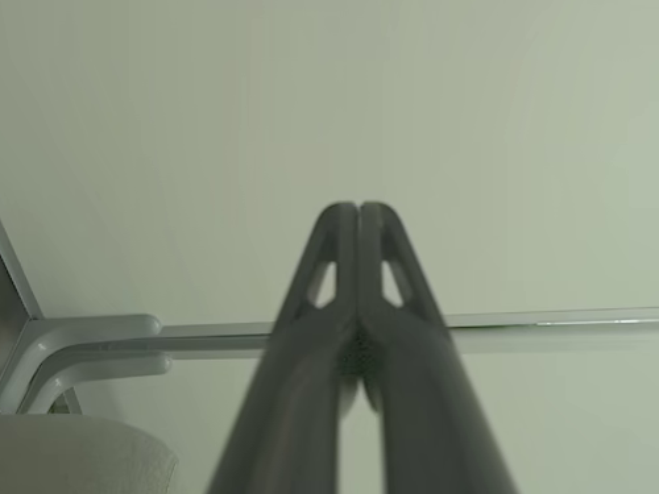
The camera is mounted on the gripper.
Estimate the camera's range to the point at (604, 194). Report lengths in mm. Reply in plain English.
About 769 mm from the camera.
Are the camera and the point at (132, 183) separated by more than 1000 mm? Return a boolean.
false
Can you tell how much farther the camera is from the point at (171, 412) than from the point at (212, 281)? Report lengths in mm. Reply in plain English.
185 mm farther.
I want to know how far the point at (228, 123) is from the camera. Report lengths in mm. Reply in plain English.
Looks like 726 mm.
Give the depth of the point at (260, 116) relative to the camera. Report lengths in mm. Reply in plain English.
Estimated at 720 mm.
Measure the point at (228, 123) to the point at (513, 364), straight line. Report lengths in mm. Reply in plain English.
The distance is about 548 mm.
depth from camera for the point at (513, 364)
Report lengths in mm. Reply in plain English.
959 mm or so.
